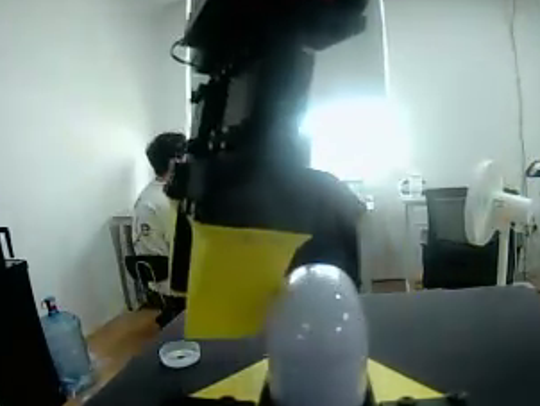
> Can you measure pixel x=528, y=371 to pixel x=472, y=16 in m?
2.91 m
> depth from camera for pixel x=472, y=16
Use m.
2.37 m
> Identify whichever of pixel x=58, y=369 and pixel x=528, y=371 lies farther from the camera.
Pixel x=58, y=369
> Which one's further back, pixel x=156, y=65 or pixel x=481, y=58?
Pixel x=156, y=65
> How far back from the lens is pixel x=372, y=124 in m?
2.64 m
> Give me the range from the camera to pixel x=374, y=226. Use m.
2.64 m
